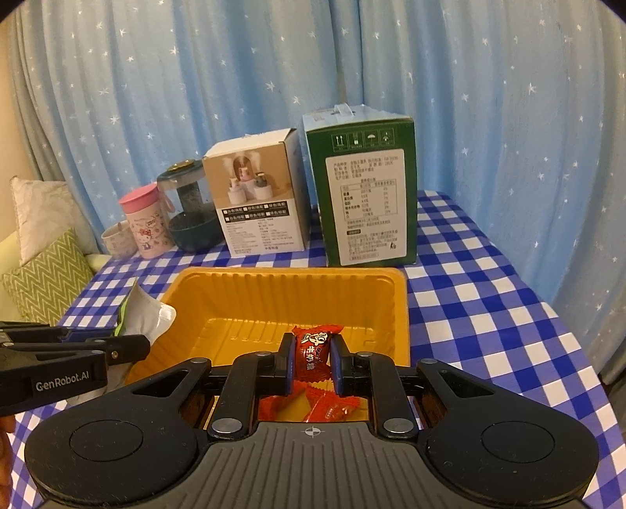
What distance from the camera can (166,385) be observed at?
0.076 meters

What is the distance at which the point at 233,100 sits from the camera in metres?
0.629

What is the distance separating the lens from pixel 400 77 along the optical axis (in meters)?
0.468

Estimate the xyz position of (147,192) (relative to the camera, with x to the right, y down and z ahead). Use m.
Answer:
(-0.328, -0.156, 0.502)

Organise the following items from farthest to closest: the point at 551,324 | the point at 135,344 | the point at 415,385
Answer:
the point at 551,324 → the point at 135,344 → the point at 415,385

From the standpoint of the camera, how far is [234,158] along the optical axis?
39.9 cm

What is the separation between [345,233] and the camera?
373mm

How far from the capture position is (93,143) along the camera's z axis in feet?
2.700

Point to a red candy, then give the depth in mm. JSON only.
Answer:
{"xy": [313, 352], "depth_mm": 130}

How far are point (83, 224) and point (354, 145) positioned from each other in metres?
1.296

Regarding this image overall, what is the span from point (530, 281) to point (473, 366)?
2.144 ft

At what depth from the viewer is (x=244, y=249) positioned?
49.1cm

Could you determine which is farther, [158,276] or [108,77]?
[108,77]

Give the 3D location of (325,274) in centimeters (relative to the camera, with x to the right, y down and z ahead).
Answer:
(1.4, 0.3, 30.6)

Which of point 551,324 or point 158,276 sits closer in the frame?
point 551,324

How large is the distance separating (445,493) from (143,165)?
1054mm

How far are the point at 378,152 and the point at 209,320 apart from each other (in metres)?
0.297

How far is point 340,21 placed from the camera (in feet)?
1.461
